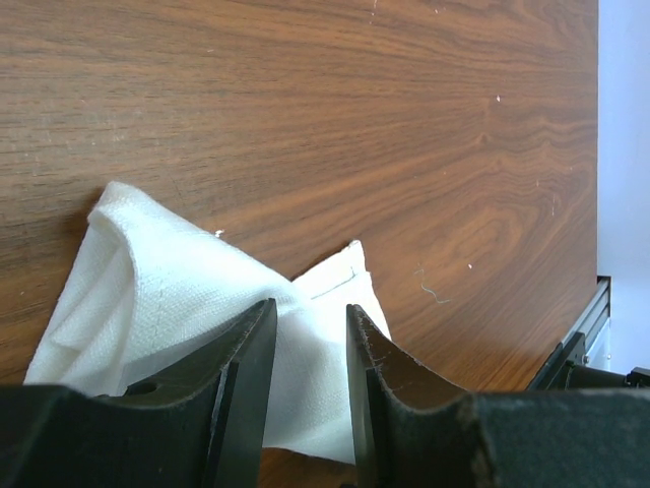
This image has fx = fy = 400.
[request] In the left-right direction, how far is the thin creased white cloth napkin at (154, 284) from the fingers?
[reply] 4.6 cm left.
